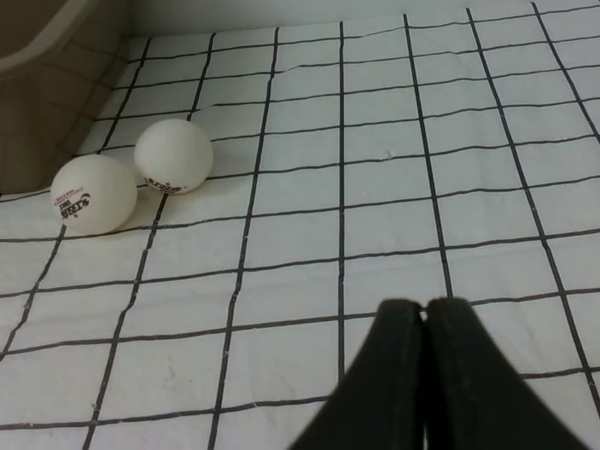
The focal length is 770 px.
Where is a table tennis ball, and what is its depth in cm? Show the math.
Position in the image: (171, 145)
Edge pixels: (147, 182), (201, 128)
Apparent size = √((201 - 147)² + (182 - 128)²) = 76 px
Physical size ≈ 3.9 cm
Depth = focal length × physical size / apparent size = 770 × 3.9 / 76 = 39.5 cm
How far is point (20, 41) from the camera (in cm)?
56.7
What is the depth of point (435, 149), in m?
0.432
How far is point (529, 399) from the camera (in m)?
0.086
